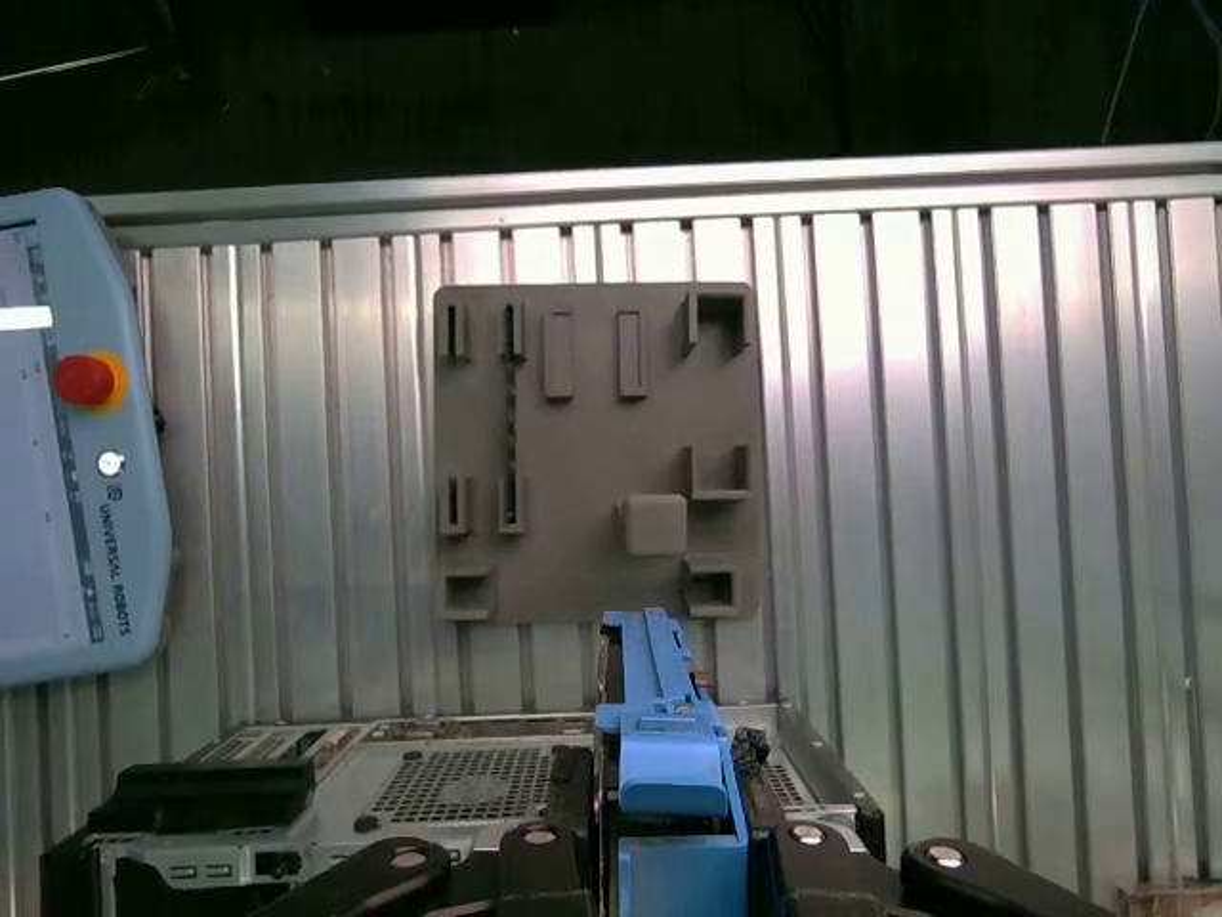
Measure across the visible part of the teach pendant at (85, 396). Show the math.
Actual size ~ 28.7 cm
Endpoints: (85, 201), (85, 675)
Size in pixels = 675 - 201 = 474 px
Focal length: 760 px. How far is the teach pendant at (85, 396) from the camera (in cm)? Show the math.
Depth = focal length * actual size / size in pixels = 760 * 28.7 / 474 = 46.0 cm
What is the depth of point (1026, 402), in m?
0.496
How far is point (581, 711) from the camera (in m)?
0.489
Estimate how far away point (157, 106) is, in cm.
131.1
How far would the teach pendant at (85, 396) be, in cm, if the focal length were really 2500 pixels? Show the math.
Depth = focal length * actual size / size in pixels = 2500 * 28.7 / 474 = 151.4 cm
